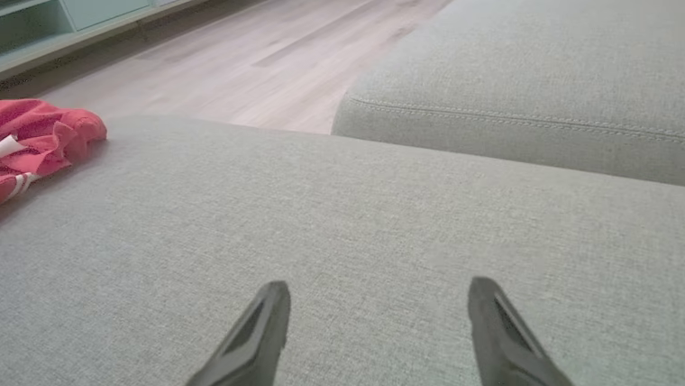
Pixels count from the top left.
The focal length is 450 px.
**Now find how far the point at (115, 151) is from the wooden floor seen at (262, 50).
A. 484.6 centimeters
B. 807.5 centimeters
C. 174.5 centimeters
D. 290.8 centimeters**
C

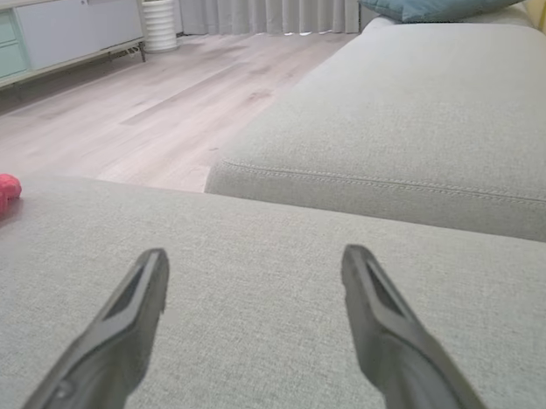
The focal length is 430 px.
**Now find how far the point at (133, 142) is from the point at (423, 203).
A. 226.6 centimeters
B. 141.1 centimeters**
B

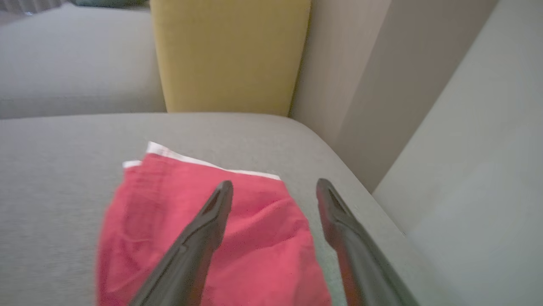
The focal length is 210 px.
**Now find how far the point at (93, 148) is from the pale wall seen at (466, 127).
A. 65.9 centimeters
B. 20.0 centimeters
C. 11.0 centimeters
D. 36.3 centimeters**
A

